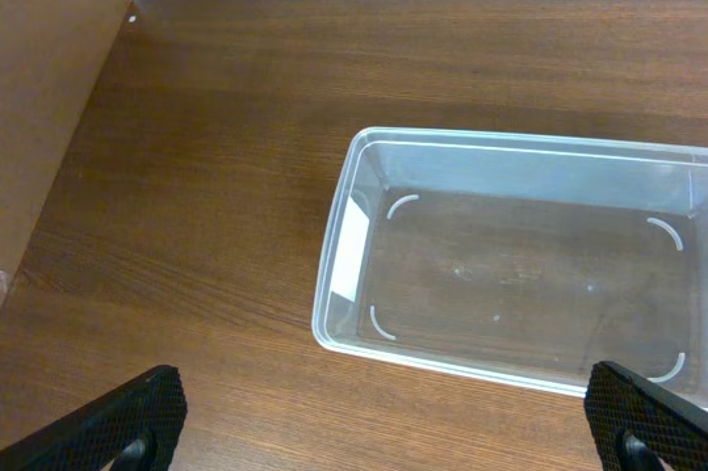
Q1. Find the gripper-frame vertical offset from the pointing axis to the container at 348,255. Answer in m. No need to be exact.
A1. Move 0.11 m down.

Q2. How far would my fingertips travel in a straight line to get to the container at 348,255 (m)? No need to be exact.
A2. 0.28 m away.

